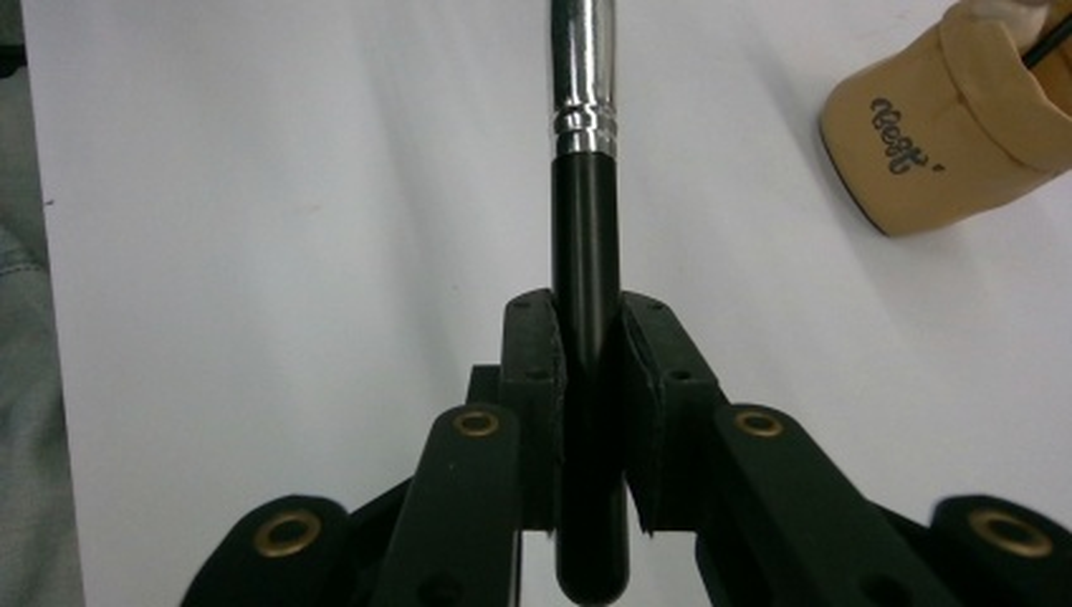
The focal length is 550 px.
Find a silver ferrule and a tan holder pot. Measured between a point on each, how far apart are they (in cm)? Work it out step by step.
Silver ferrule: at (585, 79), depth ≈ 8.6 cm
Tan holder pot: at (946, 127), depth ≈ 20.2 cm
Difference in the image plane ≈ 14.8 cm
Depth difference = 20.2 - 8.6 = 11.6 cm
Total distance = √(difference in the image plane² + depth difference²) = √(14.8² + 11.6²) = 18.8 cm
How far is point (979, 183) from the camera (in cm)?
20.6
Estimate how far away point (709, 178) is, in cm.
22.9
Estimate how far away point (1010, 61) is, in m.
0.182
